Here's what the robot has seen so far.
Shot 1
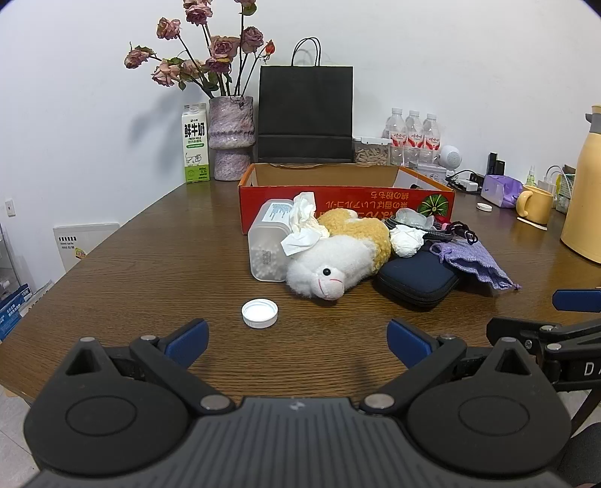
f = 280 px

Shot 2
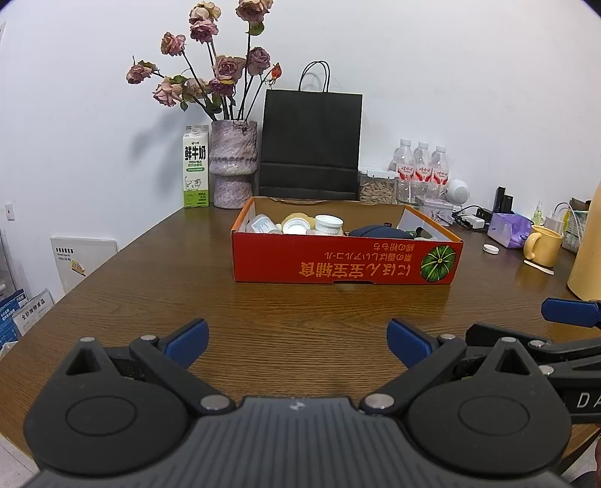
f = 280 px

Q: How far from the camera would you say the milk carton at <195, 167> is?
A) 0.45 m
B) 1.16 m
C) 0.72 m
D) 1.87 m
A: C)
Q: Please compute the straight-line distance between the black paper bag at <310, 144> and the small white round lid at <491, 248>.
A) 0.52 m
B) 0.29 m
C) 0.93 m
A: A)
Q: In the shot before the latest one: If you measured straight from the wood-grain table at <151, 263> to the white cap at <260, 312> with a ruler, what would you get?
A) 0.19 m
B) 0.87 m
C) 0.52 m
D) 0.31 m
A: A)
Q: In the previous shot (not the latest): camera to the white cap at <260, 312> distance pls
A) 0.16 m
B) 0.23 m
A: B)
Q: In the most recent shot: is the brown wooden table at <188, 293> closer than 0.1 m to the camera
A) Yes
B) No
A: B)
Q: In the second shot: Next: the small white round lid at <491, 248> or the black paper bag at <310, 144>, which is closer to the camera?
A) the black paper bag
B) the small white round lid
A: B)
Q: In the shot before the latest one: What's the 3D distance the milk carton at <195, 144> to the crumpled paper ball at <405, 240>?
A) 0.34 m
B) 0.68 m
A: B)
